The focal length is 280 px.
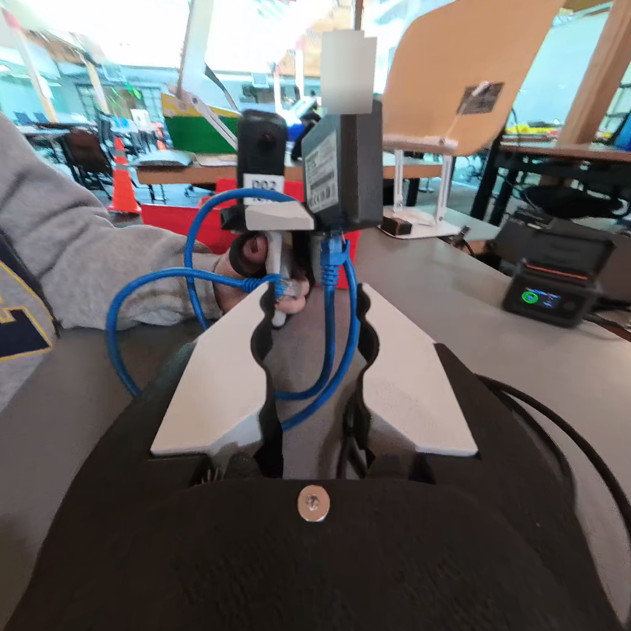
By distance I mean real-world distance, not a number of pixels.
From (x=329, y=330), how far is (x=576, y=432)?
184 mm

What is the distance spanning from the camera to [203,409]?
72 millimetres

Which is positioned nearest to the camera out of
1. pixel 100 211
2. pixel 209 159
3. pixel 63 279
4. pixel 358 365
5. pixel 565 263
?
pixel 358 365

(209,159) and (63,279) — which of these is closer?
(63,279)

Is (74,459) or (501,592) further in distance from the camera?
(74,459)

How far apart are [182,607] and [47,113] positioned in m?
7.022

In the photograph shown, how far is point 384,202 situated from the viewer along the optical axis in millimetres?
861

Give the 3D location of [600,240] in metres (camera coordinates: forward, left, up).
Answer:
(0.301, -0.312, 0.082)

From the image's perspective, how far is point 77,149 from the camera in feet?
10.606

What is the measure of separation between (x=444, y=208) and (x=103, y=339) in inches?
24.55

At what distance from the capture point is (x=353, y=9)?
15.683 feet

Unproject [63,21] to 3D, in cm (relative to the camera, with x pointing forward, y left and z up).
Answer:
(415.1, 380.9, 446.7)

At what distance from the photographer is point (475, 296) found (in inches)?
14.48

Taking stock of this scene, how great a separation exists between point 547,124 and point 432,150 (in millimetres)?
4448

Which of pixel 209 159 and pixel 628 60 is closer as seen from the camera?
pixel 209 159

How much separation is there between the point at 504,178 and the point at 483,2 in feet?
7.587

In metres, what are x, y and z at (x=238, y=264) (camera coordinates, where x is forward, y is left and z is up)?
(0.213, 0.058, 0.039)

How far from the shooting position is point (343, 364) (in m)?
0.170

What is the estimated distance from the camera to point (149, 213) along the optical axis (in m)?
0.354

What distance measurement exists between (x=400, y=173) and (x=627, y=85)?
13.356 ft

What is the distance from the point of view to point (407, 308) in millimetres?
346

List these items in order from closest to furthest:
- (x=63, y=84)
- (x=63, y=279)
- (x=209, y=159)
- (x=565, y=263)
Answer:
1. (x=63, y=279)
2. (x=565, y=263)
3. (x=209, y=159)
4. (x=63, y=84)

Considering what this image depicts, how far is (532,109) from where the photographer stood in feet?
11.546
